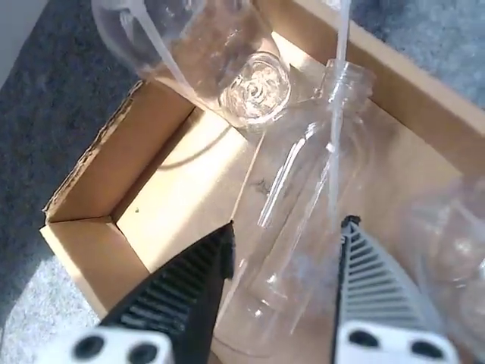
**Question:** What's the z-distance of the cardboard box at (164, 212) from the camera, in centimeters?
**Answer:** About 18.7 cm.

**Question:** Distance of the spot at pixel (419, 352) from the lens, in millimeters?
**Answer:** About 70 mm.

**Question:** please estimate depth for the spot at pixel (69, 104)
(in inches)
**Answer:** About 8.5 in.

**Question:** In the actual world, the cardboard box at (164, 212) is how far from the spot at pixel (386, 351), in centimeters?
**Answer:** About 13.8 cm.

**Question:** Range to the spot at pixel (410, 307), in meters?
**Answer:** About 0.082 m.

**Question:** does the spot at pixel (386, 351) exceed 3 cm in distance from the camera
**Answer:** Yes.

